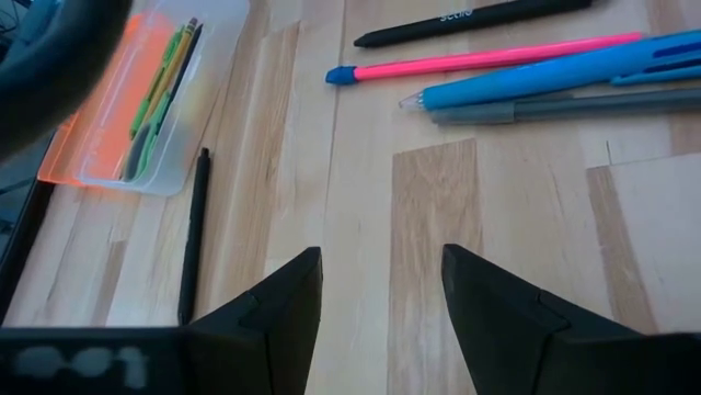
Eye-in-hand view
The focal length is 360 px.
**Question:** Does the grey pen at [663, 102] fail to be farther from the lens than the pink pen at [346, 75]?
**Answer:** Yes.

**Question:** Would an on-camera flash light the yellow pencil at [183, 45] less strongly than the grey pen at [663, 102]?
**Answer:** Yes.

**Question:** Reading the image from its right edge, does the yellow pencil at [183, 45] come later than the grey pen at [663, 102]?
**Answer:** Yes.

